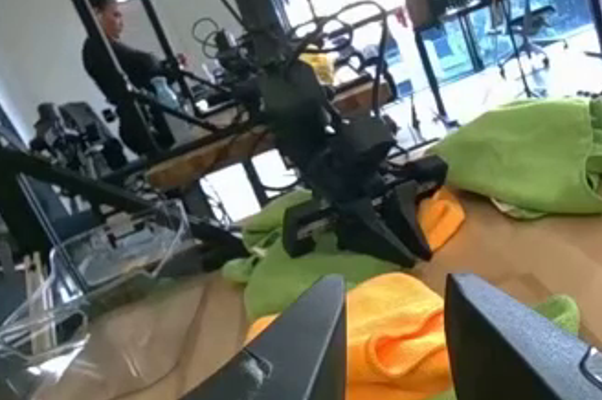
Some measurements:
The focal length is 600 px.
**Question:** How far does the hand have to reach forward to get level with the orange towel near (399,360) (inches)?
**Answer:** 7.0 in forward.

**Question:** For the gripper to line up with the orange towel near (399,360), what vertical move in the gripper frame is needed (inches)?
**Answer:** Moving 5.4 in down aligns it.

